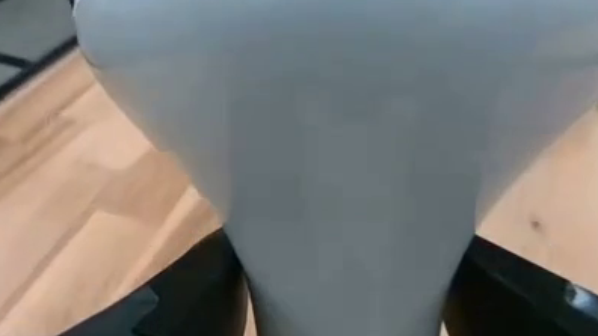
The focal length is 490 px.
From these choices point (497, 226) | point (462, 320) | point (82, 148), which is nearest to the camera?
point (462, 320)

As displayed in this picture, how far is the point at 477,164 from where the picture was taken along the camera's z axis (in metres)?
0.07

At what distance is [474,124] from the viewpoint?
0.209 ft

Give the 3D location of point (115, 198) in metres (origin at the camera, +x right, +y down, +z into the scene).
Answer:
(-0.115, 0.019, 0.307)

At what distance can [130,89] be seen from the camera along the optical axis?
7.0 cm

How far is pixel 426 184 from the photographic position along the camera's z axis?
0.223 ft

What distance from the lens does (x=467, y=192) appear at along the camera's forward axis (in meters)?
0.07

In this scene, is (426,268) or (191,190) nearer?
(426,268)

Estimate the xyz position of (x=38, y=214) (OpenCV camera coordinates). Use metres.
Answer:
(-0.158, 0.028, 0.294)

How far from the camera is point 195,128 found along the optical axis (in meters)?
0.07

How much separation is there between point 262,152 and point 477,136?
2.9cm

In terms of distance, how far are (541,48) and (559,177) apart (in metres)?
0.31

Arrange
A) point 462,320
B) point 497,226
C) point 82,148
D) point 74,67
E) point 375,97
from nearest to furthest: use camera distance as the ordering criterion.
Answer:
1. point 375,97
2. point 462,320
3. point 497,226
4. point 82,148
5. point 74,67

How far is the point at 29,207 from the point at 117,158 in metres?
0.06

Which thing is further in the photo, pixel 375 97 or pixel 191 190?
pixel 191 190

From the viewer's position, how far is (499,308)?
0.08m

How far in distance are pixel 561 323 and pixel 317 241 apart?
3.4 cm

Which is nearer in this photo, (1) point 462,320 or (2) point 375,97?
(2) point 375,97

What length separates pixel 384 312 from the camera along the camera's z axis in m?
0.08

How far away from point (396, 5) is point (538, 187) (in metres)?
0.31

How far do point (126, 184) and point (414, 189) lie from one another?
0.28 metres

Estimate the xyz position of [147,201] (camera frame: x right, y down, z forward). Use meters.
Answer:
(-0.095, 0.021, 0.306)

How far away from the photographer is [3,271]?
0.26 m
